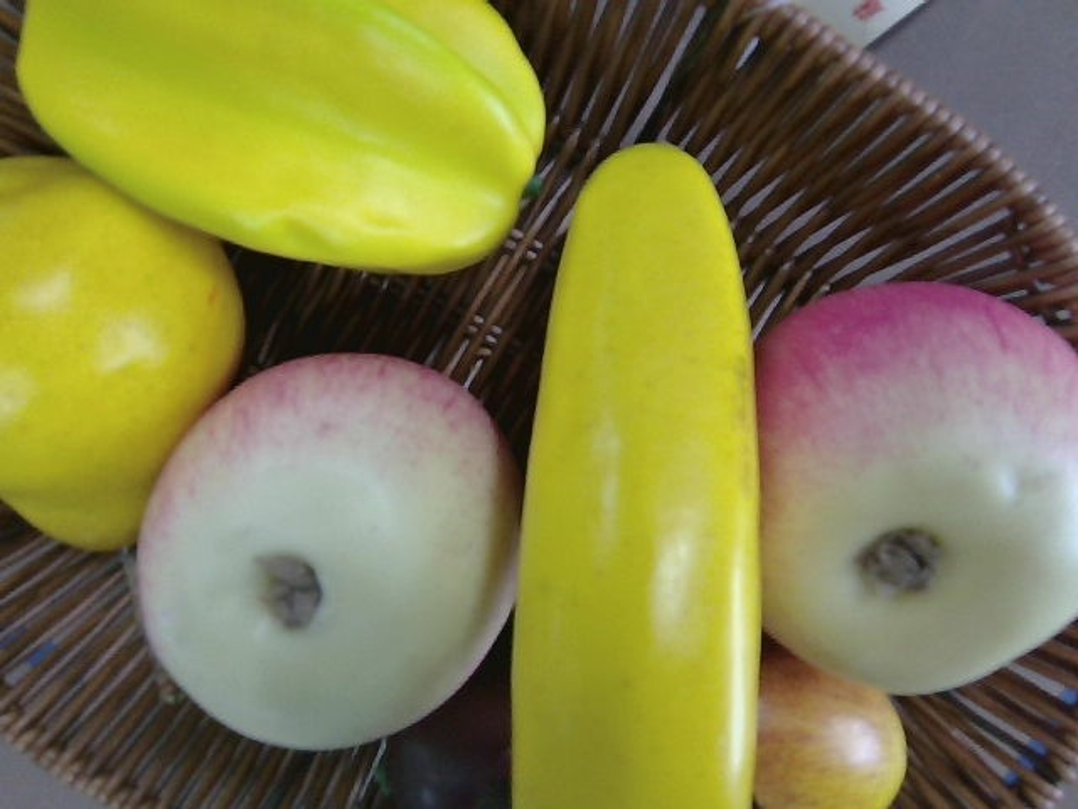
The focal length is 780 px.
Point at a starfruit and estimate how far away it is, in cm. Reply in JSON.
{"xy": [349, 133], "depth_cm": 14.0}
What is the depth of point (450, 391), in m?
0.154
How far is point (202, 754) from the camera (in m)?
0.197
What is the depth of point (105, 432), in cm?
14.4
